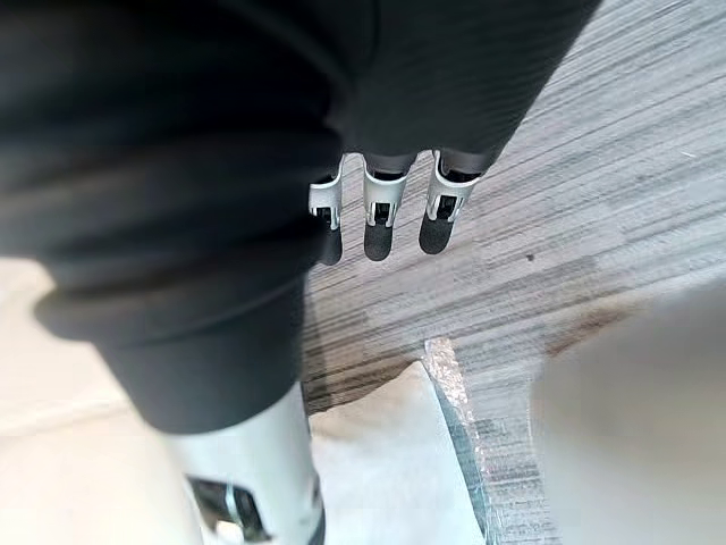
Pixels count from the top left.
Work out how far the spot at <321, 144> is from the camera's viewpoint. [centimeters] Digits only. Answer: 5.9
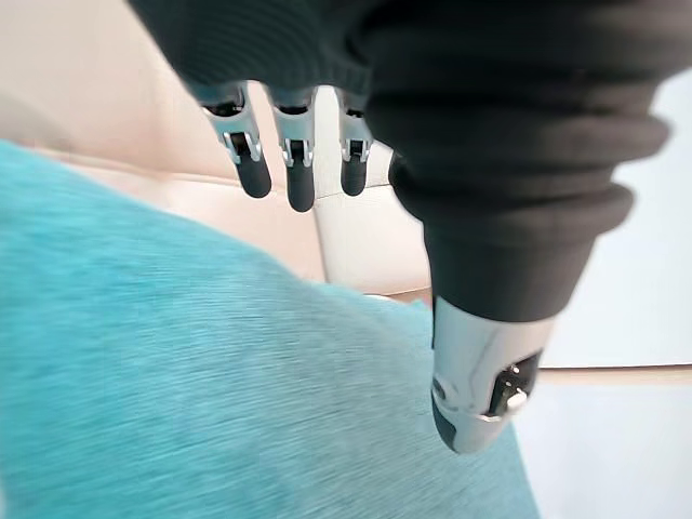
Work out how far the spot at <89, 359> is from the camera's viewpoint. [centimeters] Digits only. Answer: 8.9
